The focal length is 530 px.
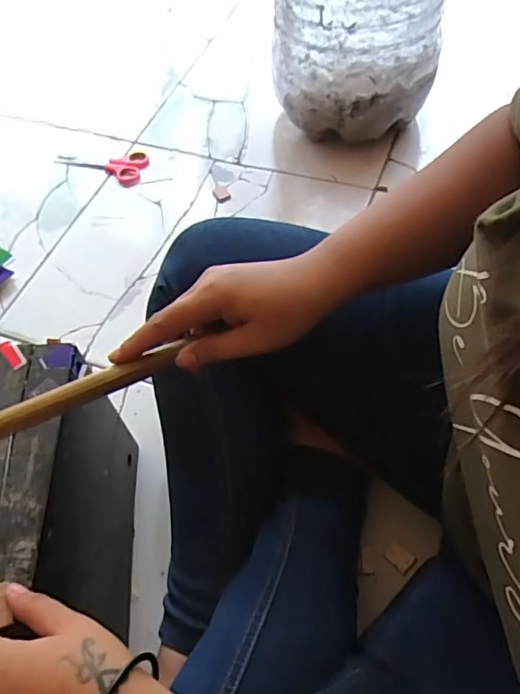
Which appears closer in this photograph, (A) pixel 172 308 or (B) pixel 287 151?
(A) pixel 172 308

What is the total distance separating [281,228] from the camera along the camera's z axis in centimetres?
46.9

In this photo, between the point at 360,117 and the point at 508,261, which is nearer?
the point at 508,261

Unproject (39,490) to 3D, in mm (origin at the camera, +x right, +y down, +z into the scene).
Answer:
(-145, 94, 339)

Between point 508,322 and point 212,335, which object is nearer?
point 508,322

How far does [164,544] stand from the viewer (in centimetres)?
51.3

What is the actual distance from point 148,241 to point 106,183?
0.147 metres

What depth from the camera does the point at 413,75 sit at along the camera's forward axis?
0.764m

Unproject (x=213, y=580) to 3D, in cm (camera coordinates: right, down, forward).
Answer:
(-3.9, 19.3, 42.8)

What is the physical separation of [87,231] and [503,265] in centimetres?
66.0

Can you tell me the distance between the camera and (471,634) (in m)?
0.324

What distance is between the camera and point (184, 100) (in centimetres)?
92.5

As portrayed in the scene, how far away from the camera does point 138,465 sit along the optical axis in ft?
1.826

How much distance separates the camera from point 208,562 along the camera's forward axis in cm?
43.3

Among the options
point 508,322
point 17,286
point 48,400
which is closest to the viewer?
point 508,322

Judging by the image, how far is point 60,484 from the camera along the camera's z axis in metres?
0.359

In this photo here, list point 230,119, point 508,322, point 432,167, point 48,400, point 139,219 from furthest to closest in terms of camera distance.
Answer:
1. point 230,119
2. point 139,219
3. point 432,167
4. point 48,400
5. point 508,322

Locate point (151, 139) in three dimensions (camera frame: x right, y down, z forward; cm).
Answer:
(-17.7, -33.6, 86.5)

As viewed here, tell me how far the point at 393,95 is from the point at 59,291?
53.1 cm

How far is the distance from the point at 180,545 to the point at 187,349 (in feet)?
0.633

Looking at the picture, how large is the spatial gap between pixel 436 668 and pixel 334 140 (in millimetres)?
733

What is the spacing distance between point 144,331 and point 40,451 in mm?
114

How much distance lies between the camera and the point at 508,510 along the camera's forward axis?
21.4 cm
